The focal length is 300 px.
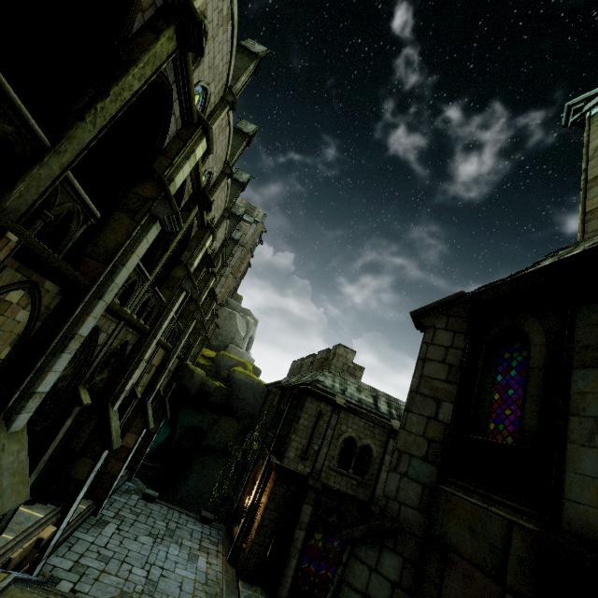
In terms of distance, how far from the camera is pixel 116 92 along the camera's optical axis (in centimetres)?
513

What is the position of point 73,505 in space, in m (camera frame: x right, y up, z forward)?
(-7.82, -7.17, 10.36)

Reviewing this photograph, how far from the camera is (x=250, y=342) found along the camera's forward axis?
46.5 metres

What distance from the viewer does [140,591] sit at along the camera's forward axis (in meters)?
11.5

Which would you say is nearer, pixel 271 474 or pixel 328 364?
pixel 271 474

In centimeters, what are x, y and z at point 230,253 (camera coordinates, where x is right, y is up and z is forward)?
(-923, 609, 4019)

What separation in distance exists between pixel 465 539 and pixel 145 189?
9.34 meters

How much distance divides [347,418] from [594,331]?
15297mm

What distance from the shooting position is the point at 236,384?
29.5 metres

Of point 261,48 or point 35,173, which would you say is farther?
point 261,48

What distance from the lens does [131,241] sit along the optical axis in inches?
285

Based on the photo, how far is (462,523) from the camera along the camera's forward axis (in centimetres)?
410

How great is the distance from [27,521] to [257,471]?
44.7 feet

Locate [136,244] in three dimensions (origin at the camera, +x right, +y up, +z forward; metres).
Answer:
(-3.99, 1.35, 7.36)

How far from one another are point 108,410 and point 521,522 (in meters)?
12.4

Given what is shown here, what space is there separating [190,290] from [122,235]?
20.9 feet

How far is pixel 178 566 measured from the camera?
45.7ft

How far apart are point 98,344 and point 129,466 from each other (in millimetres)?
16652

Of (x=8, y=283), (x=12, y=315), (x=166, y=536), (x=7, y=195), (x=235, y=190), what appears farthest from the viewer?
(x=235, y=190)

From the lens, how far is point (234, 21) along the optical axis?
1395 centimetres

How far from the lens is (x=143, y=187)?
7.65 meters

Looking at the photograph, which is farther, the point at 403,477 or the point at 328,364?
the point at 328,364

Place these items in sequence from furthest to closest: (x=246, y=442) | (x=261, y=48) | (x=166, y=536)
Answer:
(x=246, y=442)
(x=261, y=48)
(x=166, y=536)
